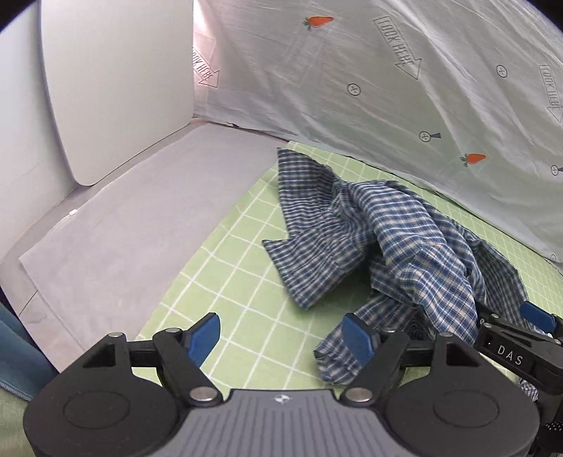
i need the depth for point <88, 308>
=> Around 26.9 cm.
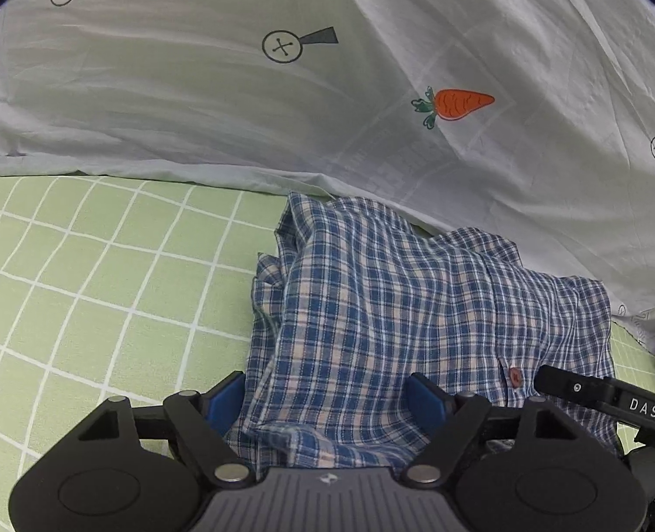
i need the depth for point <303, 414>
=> Around 12.0 cm.
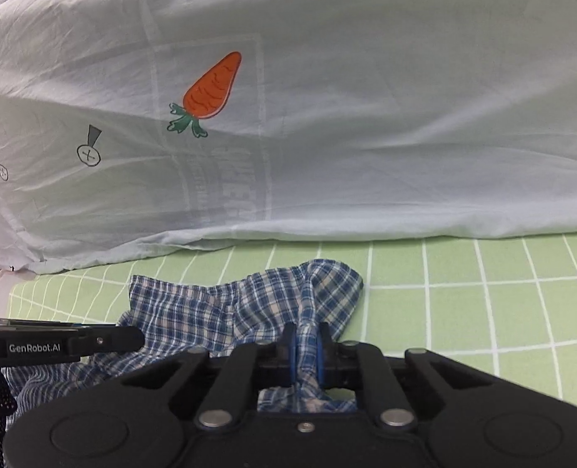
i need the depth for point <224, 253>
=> Around 24.8 cm.
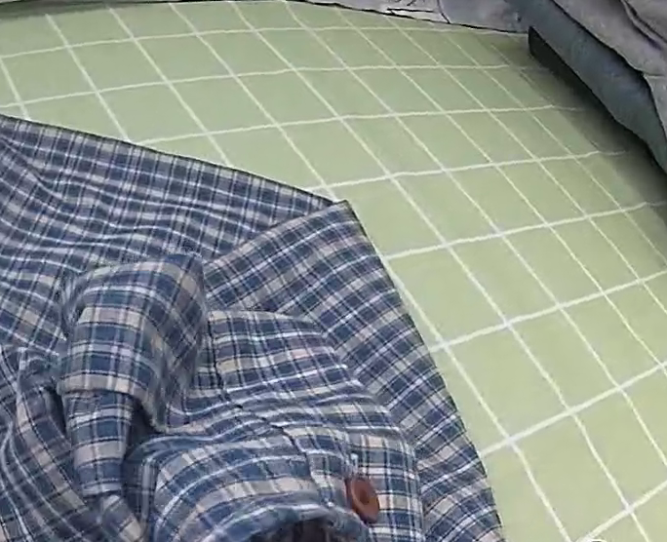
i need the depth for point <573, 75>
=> Around 49.2 cm.
